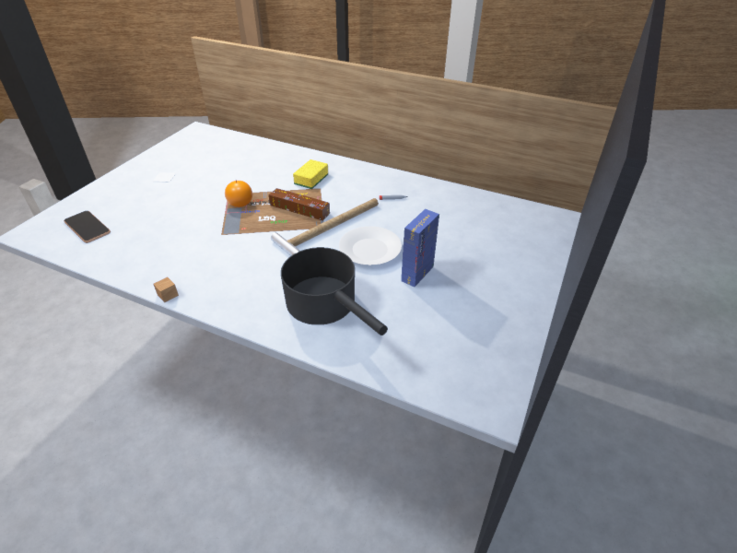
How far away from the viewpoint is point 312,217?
147.2cm

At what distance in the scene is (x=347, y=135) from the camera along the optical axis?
179.2 cm

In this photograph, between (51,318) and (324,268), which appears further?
(51,318)

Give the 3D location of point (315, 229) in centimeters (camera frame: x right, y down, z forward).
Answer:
(-14.6, -13.1, 139.0)

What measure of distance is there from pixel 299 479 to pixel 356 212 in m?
0.909

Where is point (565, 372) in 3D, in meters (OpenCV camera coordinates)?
(0.786, 0.385, 2.017)

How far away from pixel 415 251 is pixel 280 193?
527 millimetres

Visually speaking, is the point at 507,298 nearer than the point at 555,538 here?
Yes

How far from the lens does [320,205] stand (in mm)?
1452

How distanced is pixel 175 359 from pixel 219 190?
2.742 ft

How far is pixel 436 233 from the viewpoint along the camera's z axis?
1.231 meters

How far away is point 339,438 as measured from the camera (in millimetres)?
1796

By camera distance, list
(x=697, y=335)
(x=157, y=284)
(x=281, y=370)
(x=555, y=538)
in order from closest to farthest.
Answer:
1. (x=157, y=284)
2. (x=555, y=538)
3. (x=281, y=370)
4. (x=697, y=335)

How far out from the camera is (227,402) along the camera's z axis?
1.907m

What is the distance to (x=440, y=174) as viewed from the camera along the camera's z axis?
5.663 ft

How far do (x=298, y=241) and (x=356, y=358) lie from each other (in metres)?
0.420

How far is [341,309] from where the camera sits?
114.7cm

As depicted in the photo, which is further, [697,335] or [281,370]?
[697,335]

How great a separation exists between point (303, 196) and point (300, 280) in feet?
1.105

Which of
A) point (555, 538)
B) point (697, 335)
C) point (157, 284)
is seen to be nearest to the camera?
point (157, 284)

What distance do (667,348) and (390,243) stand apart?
57.45 inches

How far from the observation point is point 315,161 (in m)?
1.642

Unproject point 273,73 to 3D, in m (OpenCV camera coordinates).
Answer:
(-0.334, -0.712, 1.771)
